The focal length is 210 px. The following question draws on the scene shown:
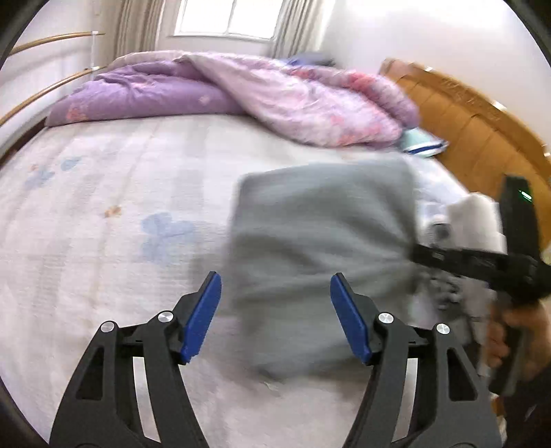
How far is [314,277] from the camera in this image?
180 mm

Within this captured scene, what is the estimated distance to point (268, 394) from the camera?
162mm

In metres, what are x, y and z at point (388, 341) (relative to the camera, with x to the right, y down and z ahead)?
(0.039, 0.040, 0.060)

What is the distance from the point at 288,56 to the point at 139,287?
12.647 ft

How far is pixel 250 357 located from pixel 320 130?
0.655 metres

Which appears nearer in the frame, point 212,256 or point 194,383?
point 194,383

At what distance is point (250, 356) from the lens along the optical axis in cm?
18.8

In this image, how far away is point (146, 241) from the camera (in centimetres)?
24.7

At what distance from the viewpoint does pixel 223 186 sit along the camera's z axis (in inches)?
14.65

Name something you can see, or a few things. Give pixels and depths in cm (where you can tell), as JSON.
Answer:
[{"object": "white bed sheet", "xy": [103, 207], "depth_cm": 25.8}, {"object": "wooden headboard", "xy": [465, 114]}, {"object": "folded grey sweatshirt", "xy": [320, 241], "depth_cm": 18.9}]

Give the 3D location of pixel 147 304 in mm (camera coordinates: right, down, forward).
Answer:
(-145, 84, 190)

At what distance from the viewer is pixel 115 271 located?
0.654 feet

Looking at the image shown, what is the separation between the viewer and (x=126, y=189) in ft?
0.988

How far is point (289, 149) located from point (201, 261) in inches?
16.96

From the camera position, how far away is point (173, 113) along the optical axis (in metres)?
0.589

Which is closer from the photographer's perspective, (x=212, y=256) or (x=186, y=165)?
(x=212, y=256)

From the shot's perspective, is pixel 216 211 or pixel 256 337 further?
pixel 216 211

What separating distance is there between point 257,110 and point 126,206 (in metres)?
0.540
